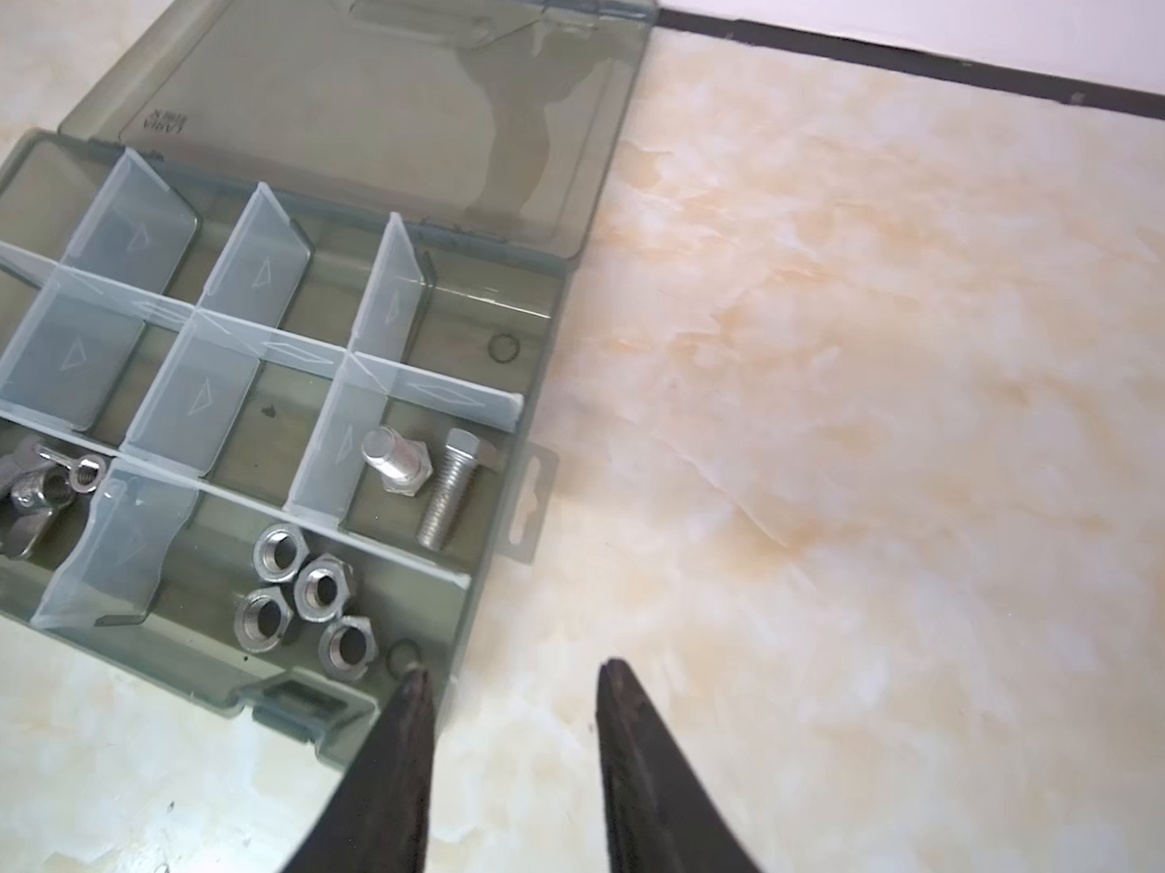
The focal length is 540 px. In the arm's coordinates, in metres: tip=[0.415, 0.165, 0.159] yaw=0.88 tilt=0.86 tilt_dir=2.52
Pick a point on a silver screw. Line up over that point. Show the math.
Silver screw: at (463, 443)
Going straight down, the gripper lands at: (538, 650)
Gap right in the image ≈ -0.030 m
Gap up in the image ≈ 0.078 m
Image right, in the arm's axes = (cos(yaw), sin(yaw)) = (cos(0.88), sin(0.88)) = (0.637, 0.771)
Image up, in the arm's axes = (-sin(yaw), cos(yaw)) = (-0.771, 0.637)
Move = gap right × image right + gap up × image up = -0.030 × (0.637, 0.771) + 0.078 × (-0.771, 0.637) = (-0.079, 0.027) m
Goal = tip + move = (0.415, 0.165) + (-0.079, 0.027) = (0.336, 0.192) m
Length of the move = √((-0.079)² + 0.027²) = 0.083 m
Lined up before moving (within 0.02 m)? 0.083 ≥ 0.02, so no
